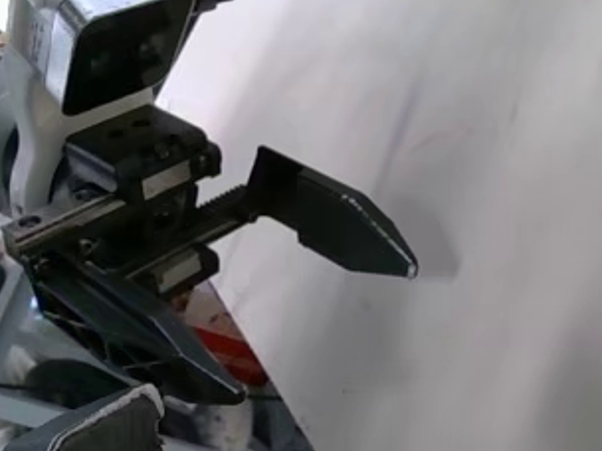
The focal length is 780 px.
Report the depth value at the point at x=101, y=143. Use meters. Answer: ~0.253 m
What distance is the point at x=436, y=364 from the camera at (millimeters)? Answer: ~252 mm
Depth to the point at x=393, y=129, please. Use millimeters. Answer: ~344 mm
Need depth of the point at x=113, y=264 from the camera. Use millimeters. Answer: ~254 mm
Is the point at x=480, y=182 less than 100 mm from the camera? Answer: No
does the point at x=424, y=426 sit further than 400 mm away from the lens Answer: No
